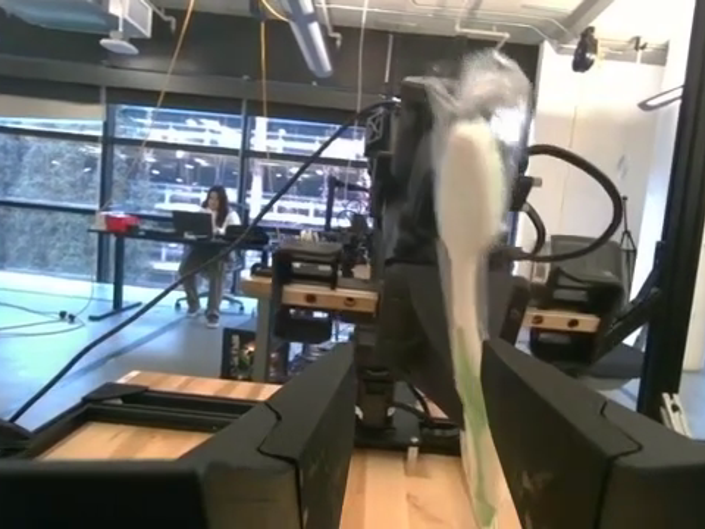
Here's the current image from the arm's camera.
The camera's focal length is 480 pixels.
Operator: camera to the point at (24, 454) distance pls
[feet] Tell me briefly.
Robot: Somewhere near 1.7 ft.
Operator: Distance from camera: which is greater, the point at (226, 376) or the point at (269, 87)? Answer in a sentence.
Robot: It's the point at (269, 87).
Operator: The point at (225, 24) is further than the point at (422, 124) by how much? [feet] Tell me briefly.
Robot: Roughly 13.7 ft farther from the camera.
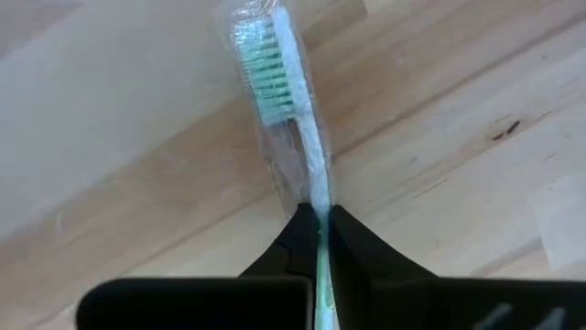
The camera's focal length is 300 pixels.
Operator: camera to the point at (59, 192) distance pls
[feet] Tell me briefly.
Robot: Somewhere near 0.3 ft.
